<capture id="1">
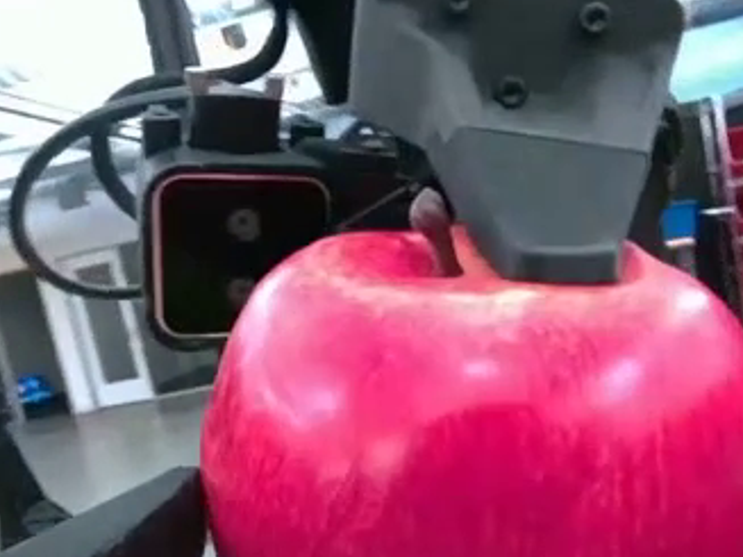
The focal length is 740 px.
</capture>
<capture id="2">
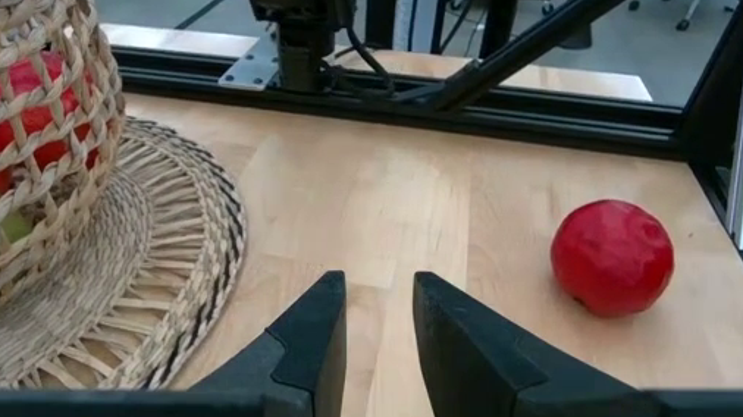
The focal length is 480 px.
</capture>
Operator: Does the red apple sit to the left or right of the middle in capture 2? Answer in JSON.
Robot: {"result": "right"}
